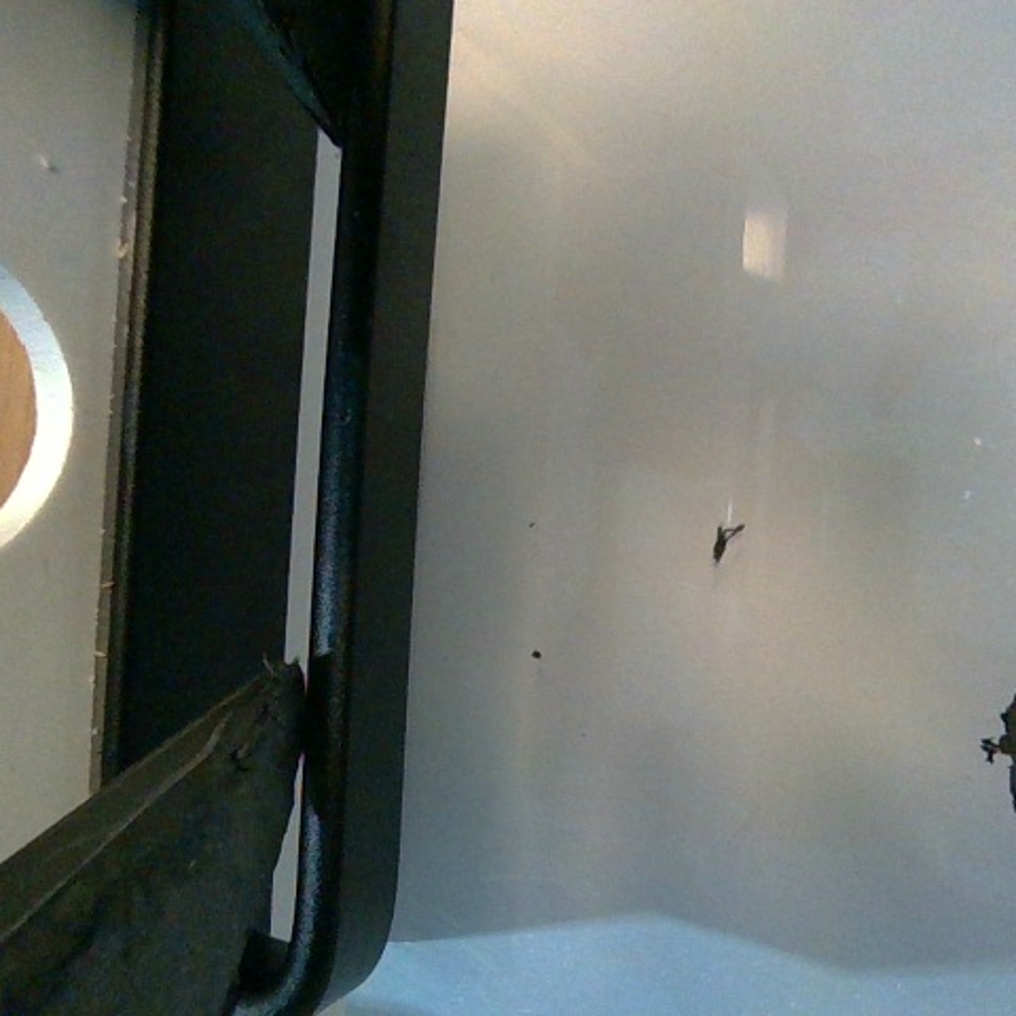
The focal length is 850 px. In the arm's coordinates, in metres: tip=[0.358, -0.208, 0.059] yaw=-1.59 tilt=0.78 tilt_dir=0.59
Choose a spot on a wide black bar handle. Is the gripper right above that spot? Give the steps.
Wide black bar handle: pixel (356, 424)
Spot straight below the gripper: (866, 646)
Offset right in the image ≈ -0.024 m
Offset up in the image ≈ 0.031 m
Image right, in the arm's axes = (cos(yaw), sin(yaw)) = (cos(-1.59), sin(-1.59)) = (-0.019, -1.000)
Image up, in the arm's axes = (-sin(yaw), cos(yaw)) = (1.000, -0.019)
Move = offset right · image right + offset up · image up = -0.024 · (-0.019, -1.000) + 0.031 · (1.000, -0.019) = (0.031, 0.023) m
Target = tip + move = (0.358, -0.208) + (0.031, 0.023) = (0.389, -0.185) m
Length of the move = √(0.031² + 0.023²) = 0.039 m
Lined up (within 0.02 m)? 0.039 ≥ 0.02, so no
